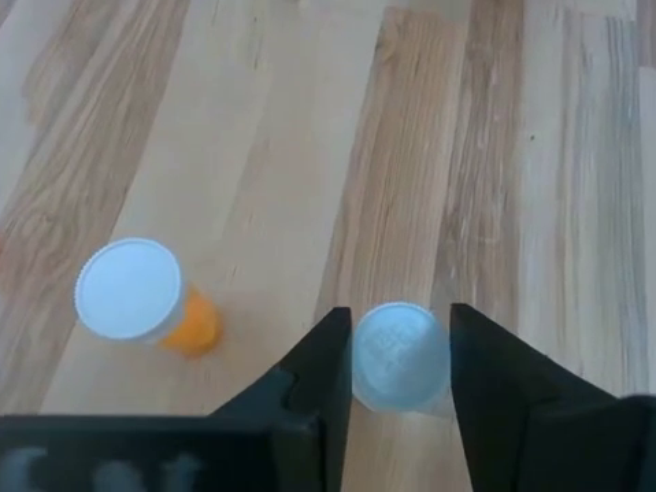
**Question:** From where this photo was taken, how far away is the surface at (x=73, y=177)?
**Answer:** 18.8 centimeters.

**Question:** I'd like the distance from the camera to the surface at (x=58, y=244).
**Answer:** 17.8 centimeters.

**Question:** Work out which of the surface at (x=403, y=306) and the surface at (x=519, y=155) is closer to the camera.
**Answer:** The surface at (x=403, y=306).

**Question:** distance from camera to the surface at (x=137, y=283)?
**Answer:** 11.1 centimeters.

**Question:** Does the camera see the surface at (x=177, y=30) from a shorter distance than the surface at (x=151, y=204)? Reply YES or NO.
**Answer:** NO.

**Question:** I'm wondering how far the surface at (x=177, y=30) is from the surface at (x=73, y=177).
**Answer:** 8.8 centimeters.

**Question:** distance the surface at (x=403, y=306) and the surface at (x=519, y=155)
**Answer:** 12.4 centimeters.

